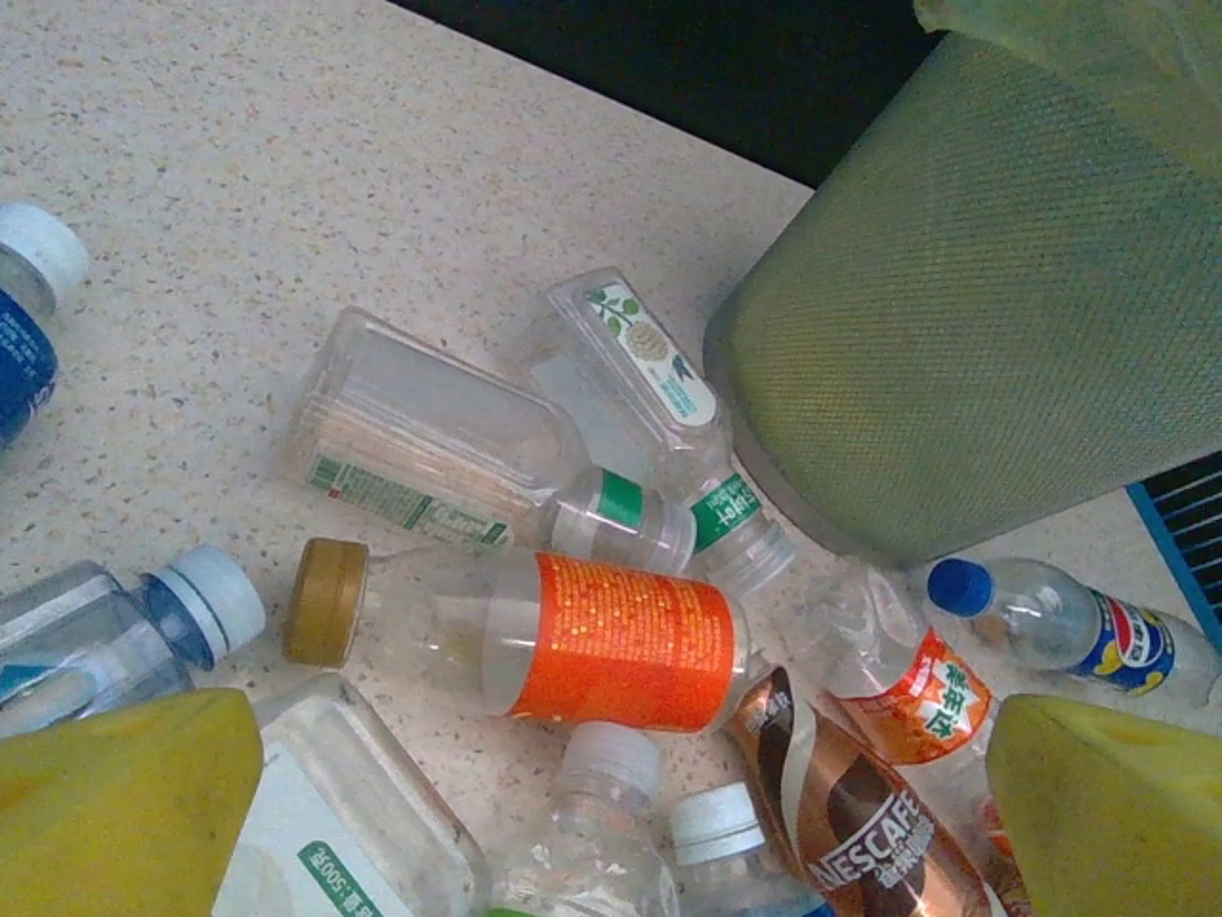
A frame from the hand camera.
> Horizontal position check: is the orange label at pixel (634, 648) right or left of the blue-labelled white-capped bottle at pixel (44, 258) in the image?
Right.
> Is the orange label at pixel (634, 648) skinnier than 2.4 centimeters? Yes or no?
No.
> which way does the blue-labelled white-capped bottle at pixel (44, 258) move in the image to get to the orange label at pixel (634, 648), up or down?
Down.
